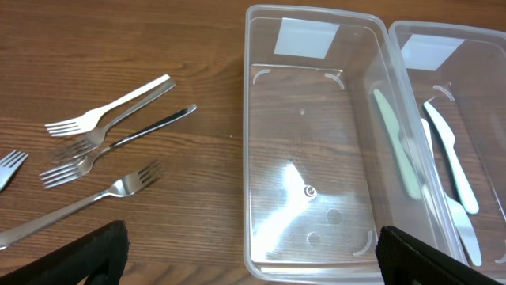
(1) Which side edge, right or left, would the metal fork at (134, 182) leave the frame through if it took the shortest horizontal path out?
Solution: left
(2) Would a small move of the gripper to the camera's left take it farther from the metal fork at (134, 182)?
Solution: no
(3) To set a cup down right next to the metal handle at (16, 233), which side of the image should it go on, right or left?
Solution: left
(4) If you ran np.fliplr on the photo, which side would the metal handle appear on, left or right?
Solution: right
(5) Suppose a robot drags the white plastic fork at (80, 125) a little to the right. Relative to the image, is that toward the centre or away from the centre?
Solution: toward the centre
